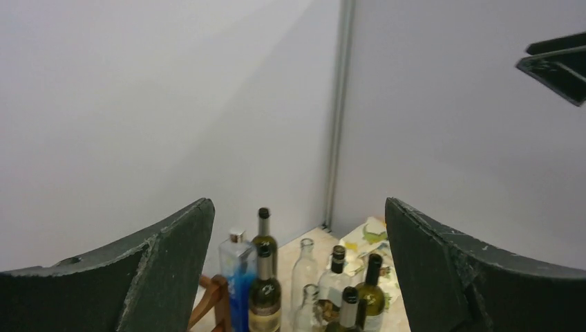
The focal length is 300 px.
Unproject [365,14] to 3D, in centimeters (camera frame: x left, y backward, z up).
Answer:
(-20.6, -90.9, 46.5)

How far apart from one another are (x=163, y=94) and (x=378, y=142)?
656 mm

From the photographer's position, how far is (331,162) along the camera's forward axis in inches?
44.36

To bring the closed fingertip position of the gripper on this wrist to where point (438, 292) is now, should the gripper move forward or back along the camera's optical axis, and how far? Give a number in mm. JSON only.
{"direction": "back", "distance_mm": 56}

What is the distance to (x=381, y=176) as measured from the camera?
3.281 feet

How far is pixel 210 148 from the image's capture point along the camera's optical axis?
76.2 cm

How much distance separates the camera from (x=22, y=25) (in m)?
0.459

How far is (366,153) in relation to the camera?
3.365 feet

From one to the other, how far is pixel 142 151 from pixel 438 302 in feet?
2.220

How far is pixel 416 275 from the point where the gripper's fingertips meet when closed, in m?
0.063

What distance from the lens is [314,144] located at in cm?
104.3

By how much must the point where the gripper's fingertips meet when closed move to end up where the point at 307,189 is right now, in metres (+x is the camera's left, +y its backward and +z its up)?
(-0.036, -0.948, -0.065)

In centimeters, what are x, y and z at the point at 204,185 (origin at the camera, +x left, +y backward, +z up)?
(24.5, -78.6, -5.0)

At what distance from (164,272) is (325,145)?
1.007 meters

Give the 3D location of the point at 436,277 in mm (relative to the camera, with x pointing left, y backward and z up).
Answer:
(-44, -94, -35)

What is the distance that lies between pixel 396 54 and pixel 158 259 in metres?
0.916

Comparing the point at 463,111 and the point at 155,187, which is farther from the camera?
the point at 463,111

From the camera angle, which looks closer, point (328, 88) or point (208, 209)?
point (208, 209)

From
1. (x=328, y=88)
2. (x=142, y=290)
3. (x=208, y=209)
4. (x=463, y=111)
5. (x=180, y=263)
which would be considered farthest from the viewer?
(x=328, y=88)

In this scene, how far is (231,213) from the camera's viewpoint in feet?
2.895

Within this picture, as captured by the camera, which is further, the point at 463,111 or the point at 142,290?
the point at 463,111

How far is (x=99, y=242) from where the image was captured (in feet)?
2.113

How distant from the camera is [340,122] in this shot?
42.07 inches

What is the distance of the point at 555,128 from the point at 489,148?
5.28 inches

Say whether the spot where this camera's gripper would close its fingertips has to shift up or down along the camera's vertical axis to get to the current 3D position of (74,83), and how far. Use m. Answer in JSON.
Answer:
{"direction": "up", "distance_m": 0.167}

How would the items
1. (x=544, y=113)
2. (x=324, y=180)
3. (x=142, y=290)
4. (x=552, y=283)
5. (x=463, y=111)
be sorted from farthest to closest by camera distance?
(x=324, y=180)
(x=463, y=111)
(x=544, y=113)
(x=142, y=290)
(x=552, y=283)

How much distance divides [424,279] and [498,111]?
78.0 centimetres
